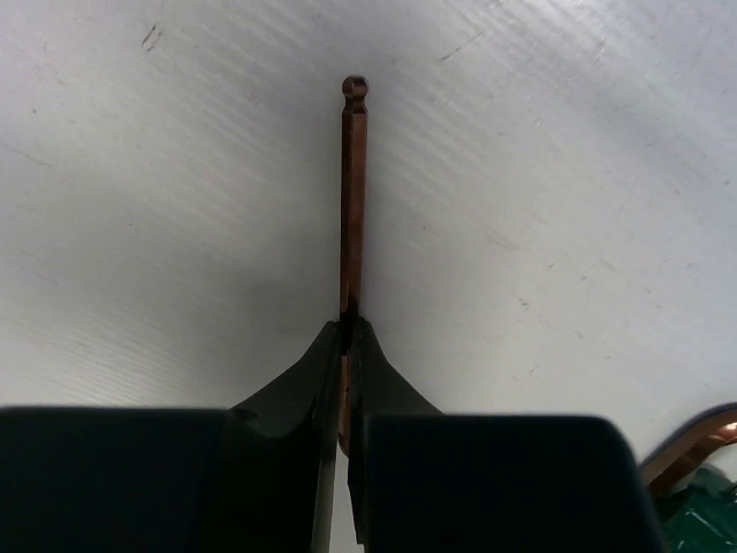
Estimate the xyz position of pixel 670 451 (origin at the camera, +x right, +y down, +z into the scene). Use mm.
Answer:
(115, 64, 169)

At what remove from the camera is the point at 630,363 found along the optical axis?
150 millimetres

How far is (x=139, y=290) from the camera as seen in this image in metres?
0.143

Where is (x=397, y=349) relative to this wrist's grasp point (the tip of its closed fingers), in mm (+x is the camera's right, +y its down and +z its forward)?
(16, 6, 2)

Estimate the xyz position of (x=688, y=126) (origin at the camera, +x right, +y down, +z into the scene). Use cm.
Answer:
(7.8, -3.8, 10.9)

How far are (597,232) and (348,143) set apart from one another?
0.239 feet

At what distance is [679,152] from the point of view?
11.2 cm

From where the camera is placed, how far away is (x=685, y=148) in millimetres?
112

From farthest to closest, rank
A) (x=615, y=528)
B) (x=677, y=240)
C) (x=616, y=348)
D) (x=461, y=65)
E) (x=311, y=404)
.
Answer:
(x=616, y=348) → (x=677, y=240) → (x=461, y=65) → (x=311, y=404) → (x=615, y=528)

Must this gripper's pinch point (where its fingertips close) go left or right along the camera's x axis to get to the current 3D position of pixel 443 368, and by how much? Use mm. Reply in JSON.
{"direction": "right", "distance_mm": 32}

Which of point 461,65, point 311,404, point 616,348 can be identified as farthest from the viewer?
point 616,348

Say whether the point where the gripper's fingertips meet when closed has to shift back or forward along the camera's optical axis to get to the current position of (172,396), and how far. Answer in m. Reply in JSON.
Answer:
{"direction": "forward", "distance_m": 0.020}

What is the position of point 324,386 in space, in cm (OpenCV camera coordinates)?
(-0.9, 2.1, 9.4)

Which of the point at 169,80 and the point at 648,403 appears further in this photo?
the point at 648,403

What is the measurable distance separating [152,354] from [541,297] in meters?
0.132

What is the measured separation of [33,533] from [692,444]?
0.199m

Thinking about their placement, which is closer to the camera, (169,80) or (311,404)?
(311,404)

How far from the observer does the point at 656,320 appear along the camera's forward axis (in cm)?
14.0

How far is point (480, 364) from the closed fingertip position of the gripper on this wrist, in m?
0.046

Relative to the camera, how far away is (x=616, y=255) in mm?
129

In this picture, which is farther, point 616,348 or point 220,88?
point 616,348

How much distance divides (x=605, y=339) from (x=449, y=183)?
0.247 feet

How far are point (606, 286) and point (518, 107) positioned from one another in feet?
0.201

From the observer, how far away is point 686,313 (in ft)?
0.454

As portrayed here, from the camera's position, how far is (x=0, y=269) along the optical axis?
141 mm

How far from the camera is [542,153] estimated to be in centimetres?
11.4

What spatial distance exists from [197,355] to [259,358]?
22 millimetres
